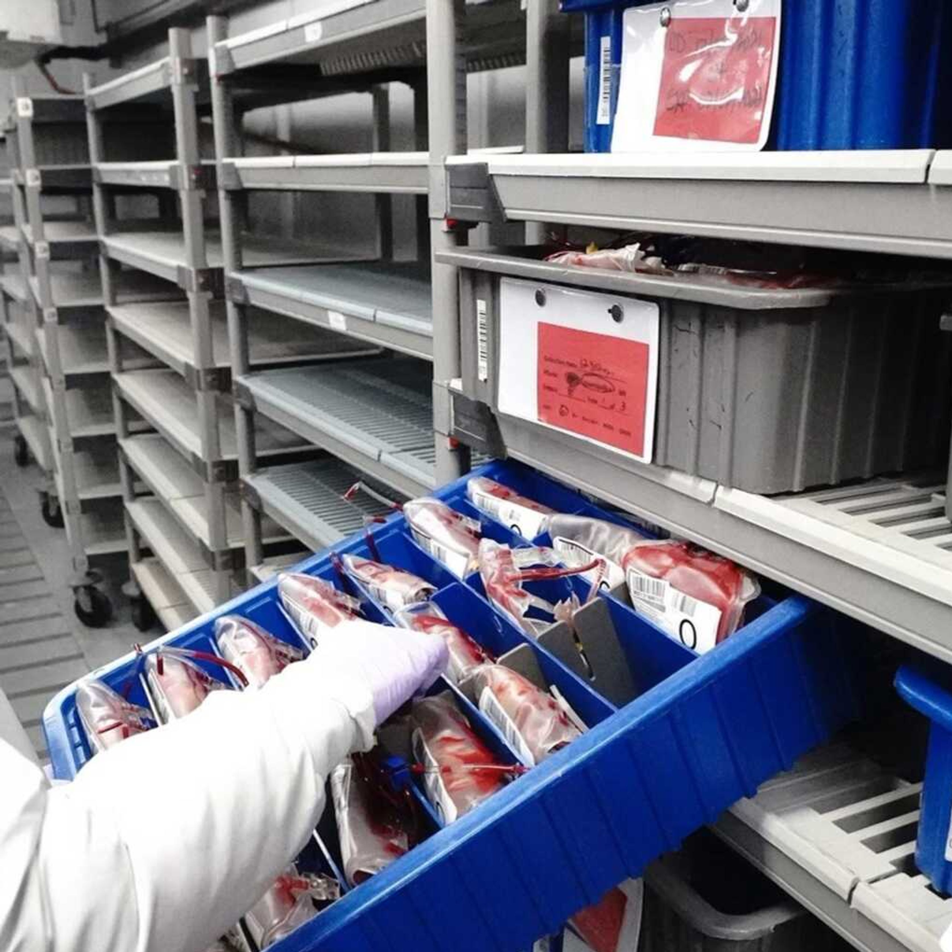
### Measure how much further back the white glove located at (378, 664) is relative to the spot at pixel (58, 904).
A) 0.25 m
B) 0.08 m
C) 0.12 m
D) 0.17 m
A

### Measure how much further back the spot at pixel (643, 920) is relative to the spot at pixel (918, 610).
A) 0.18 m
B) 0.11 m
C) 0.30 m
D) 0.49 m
C

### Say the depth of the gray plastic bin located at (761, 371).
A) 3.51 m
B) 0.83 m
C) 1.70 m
C

